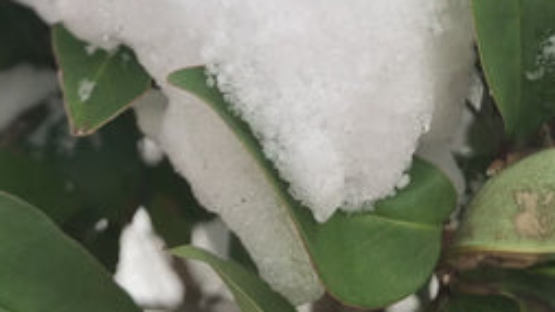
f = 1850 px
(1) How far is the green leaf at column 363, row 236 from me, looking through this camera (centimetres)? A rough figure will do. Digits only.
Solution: 20
